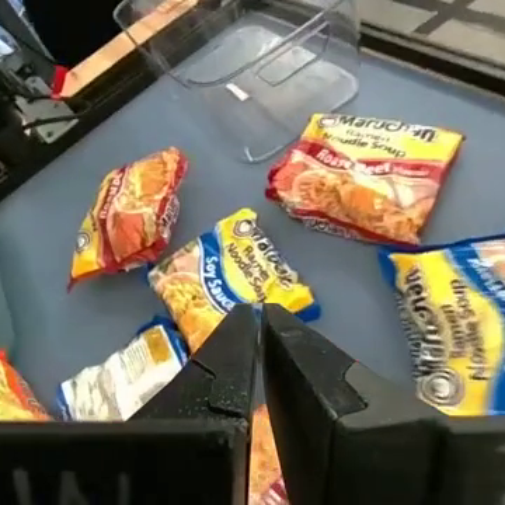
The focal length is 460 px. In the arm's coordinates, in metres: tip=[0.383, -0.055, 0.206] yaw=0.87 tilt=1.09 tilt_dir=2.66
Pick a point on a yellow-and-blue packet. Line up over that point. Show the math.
Yellow-and-blue packet: at (239, 274)
Going straight down, the gripper lands at: (385, 494)
Error right in the picture ~ -0.068 m
Error up in the picture ~ 0.146 m
Picture right, in the arm's axes = (cos(yaw), sin(yaw)) = (cos(0.87), sin(0.87)) = (0.645, 0.764)
Picture up, in the arm's axes = (-sin(yaw), cos(yaw)) = (-0.764, 0.645)
Move = error right * picture right + error up * picture up = -0.068 * (0.645, 0.764) + 0.146 * (-0.764, 0.645) = (-0.155, 0.042) m
New position = tip + move = (0.383, -0.055) + (-0.155, 0.042) = (0.228, -0.013) m
Distance to move = sqrt((-0.155)**2 + 0.042**2) = 0.161 m
Lined up before moving (within 0.02 m)? 0.161 >= 0.02, so no
